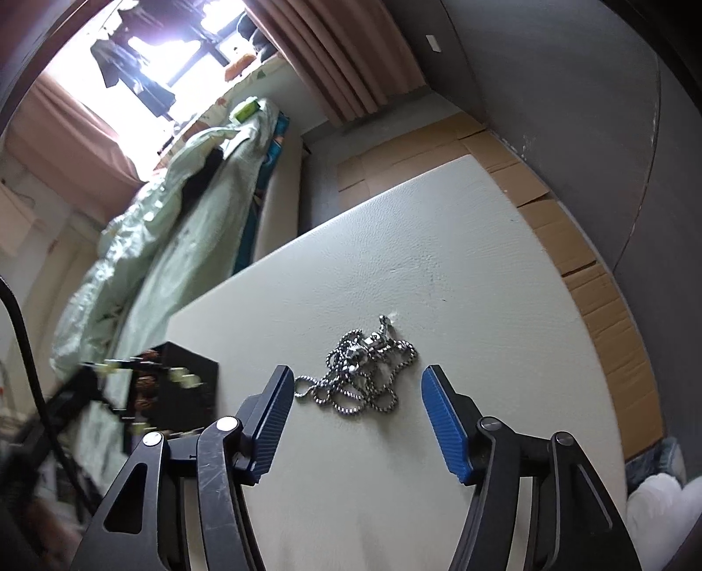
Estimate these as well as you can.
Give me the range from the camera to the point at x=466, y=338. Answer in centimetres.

13 centimetres

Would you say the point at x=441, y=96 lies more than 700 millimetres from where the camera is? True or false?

true

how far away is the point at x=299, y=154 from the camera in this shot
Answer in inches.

47 inches

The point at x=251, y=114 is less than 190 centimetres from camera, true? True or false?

true

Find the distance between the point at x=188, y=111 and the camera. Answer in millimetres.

1449 millimetres

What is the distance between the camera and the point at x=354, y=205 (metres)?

0.97 metres

